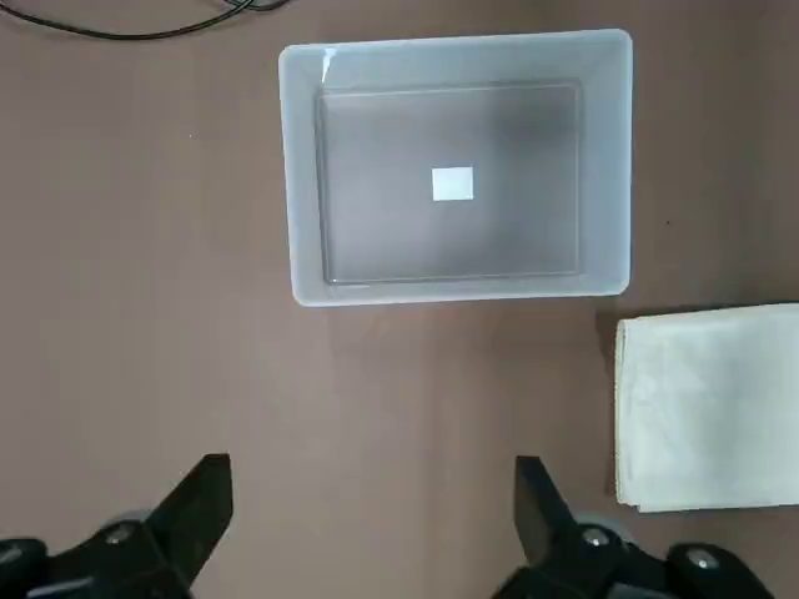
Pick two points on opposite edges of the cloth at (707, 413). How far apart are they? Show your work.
True size ~ 23.8 cm
Opposite edges: (707, 312), (707, 507)
Size in pixels = 507 - 312 = 195 px
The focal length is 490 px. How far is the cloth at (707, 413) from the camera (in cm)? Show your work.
Depth = focal length * true size / size in pixels = 490 * 23.8 / 195 = 59.8 cm
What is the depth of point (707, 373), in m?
0.563
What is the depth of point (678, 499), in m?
0.580
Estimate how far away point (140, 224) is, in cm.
56.8
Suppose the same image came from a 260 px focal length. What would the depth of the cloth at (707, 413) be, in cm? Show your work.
Depth = focal length * true size / size in pixels = 260 * 23.8 / 195 = 31.7 cm
